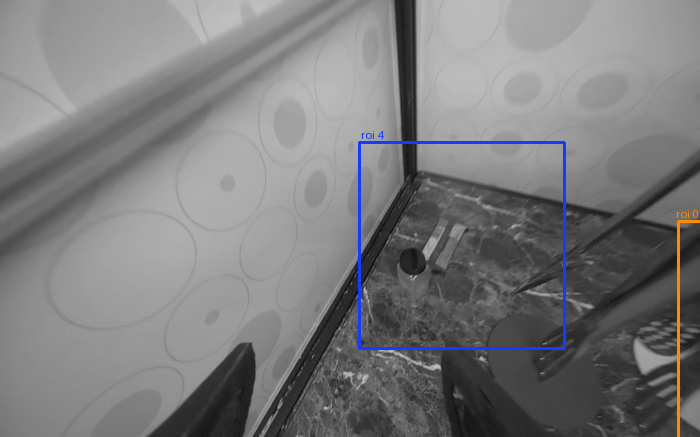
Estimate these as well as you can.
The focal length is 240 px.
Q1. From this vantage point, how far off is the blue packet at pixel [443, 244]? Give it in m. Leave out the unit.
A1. 0.510

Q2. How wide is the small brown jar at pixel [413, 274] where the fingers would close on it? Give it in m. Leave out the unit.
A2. 0.052

